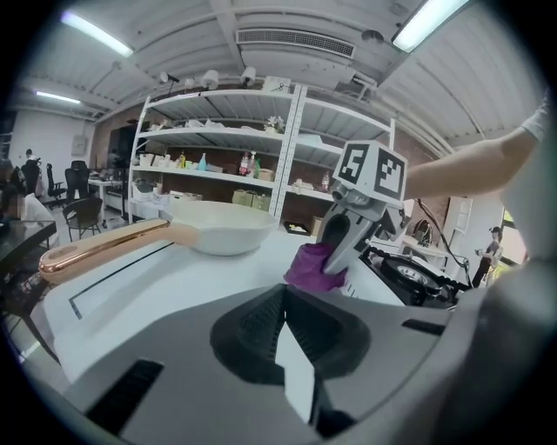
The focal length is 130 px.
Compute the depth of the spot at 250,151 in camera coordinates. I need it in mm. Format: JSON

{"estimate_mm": 1595}

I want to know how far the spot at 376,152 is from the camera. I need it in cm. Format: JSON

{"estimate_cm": 11.6}

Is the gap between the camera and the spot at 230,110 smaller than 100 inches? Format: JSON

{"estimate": true}

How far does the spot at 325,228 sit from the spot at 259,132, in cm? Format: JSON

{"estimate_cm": 114.1}

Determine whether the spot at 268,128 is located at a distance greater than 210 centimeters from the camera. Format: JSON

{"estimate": false}

